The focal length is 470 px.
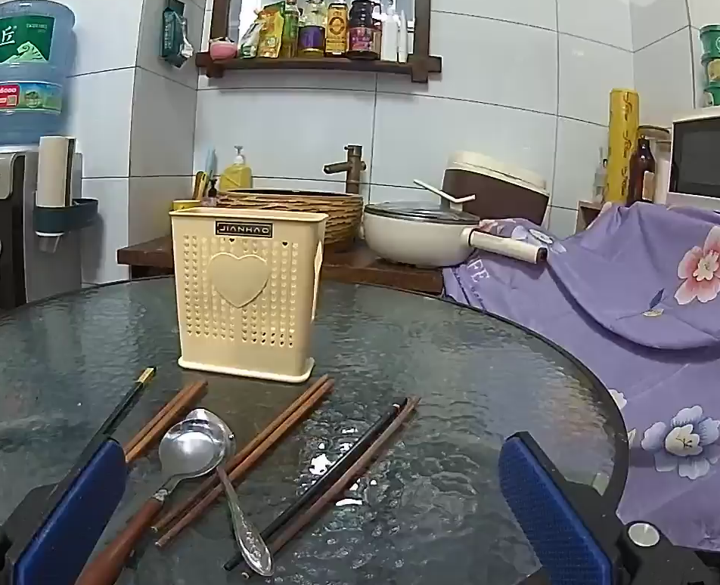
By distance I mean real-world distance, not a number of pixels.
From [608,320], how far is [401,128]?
0.887 metres

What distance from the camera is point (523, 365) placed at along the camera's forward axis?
53.5cm

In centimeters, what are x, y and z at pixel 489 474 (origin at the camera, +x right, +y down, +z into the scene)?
(9.8, 13.3, 31.7)

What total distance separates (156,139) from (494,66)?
1065 millimetres

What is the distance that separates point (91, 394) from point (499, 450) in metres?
0.358

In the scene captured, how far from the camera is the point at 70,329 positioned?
0.503 metres

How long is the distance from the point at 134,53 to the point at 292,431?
1.113 meters

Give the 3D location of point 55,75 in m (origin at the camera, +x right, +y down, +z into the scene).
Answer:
(-0.758, -0.567, 0.906)

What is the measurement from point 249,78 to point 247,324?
48.50 inches

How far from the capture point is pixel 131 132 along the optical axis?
105.3 centimetres

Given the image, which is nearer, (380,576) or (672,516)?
(380,576)

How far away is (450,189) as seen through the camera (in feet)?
4.122

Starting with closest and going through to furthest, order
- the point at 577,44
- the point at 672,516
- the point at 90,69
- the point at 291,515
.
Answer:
the point at 291,515 → the point at 672,516 → the point at 90,69 → the point at 577,44

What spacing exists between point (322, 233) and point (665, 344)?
635 mm

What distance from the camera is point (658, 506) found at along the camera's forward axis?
21.03 inches

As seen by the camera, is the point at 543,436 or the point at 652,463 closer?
the point at 543,436

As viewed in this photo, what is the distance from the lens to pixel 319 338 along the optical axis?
57.7 centimetres

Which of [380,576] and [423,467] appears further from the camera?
[423,467]

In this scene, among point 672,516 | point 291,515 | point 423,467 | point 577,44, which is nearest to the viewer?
point 291,515

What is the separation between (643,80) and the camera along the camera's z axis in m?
1.214

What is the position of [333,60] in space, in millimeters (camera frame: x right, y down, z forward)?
(-64, -695, 1271)

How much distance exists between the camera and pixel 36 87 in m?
0.858

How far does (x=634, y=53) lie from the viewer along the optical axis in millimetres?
1245
